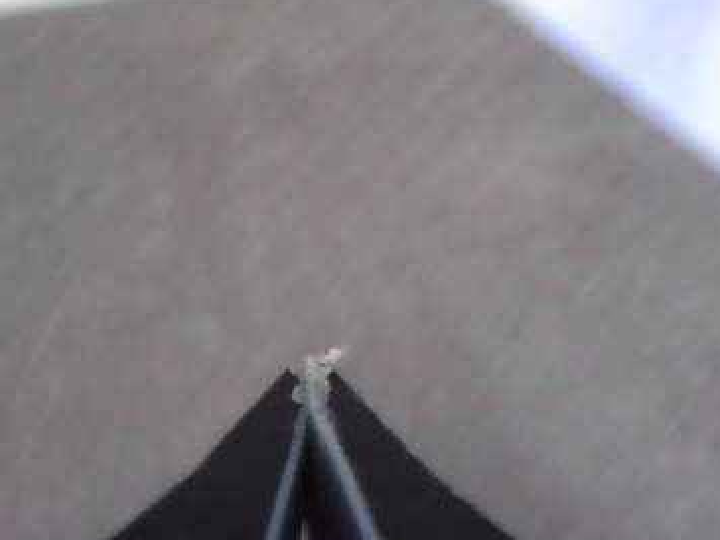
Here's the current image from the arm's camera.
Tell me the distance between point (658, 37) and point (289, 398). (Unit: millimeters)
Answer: roughly 926 mm
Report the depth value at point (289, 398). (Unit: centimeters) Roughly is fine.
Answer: roughly 12 cm
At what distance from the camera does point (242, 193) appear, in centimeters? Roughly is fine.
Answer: roughly 54 cm
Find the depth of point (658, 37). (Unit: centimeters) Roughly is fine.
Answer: roughly 95 cm
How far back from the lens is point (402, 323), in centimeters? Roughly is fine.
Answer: roughly 46 cm
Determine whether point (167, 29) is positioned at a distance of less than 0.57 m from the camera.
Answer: no
